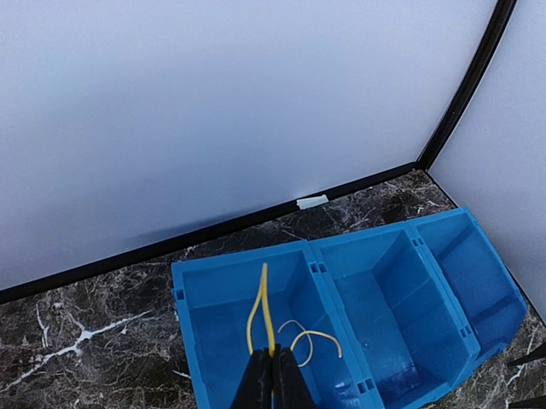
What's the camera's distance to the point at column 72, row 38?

approx. 0.186 m

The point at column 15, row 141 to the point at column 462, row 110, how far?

approx. 0.805 m

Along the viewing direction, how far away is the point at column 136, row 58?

approx. 0.233 m

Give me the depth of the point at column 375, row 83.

approx. 0.409 m

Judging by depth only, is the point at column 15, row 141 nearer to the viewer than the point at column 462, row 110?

yes

